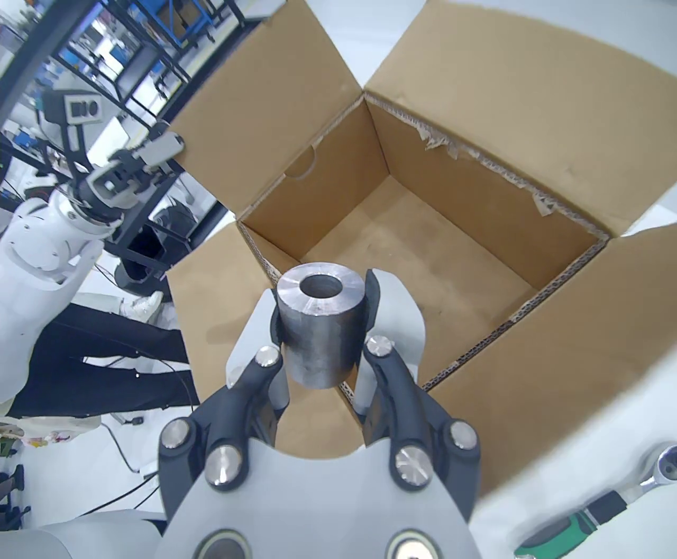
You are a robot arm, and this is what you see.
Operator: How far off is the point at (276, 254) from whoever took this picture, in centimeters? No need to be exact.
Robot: 38 cm
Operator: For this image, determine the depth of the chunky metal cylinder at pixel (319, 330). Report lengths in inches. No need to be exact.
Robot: 4 in
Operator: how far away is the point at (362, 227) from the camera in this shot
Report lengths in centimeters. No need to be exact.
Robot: 45 cm
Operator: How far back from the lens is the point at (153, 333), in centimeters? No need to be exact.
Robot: 82 cm
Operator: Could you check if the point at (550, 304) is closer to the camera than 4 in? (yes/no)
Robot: no
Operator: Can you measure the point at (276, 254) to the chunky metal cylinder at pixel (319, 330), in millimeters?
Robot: 300 mm
